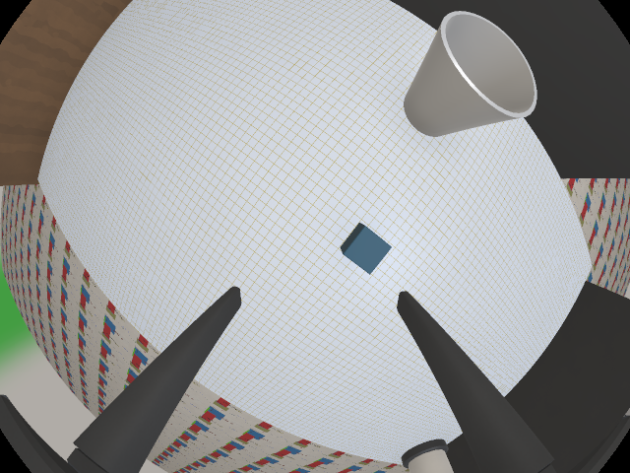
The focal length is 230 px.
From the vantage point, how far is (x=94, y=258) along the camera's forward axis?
0.22m

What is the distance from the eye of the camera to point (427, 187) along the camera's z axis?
0.19 m

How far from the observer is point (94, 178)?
0.20 m

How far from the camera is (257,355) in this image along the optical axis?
0.23 meters

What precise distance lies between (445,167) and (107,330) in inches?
84.56

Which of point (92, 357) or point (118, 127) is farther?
point (92, 357)

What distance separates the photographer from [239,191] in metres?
0.20

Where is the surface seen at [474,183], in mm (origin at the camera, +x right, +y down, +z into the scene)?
(164, -54, 191)

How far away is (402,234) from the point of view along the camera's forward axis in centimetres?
20.2

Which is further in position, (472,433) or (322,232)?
(322,232)

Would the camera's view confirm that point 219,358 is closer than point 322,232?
No

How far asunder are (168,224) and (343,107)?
0.21 m

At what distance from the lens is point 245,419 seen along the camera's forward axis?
121.6cm

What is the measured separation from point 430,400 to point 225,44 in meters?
0.51

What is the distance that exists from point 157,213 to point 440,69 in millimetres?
277

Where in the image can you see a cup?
(487, 68)

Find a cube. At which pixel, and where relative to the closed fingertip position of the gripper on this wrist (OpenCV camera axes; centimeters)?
(364, 248), offset (3.6, -2.5, 5.6)

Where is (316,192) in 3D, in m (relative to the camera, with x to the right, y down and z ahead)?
(0.001, -0.038, 0.199)

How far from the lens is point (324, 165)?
19.5 cm
